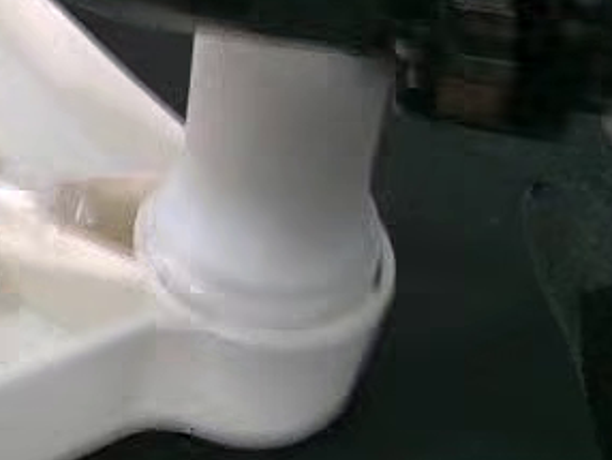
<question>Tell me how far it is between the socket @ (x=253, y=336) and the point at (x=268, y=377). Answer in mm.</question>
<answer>Approximately 9 mm</answer>
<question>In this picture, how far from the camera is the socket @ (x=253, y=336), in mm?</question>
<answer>Approximately 164 mm</answer>
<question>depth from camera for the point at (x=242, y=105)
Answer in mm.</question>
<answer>Approximately 145 mm</answer>
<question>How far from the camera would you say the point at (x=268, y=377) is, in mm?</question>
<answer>Approximately 168 mm</answer>
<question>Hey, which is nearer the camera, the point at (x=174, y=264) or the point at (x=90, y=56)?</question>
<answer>The point at (x=174, y=264)</answer>
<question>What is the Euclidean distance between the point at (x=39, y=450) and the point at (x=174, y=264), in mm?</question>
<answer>Approximately 41 mm</answer>
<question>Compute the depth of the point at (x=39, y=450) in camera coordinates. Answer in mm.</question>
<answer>Approximately 155 mm</answer>
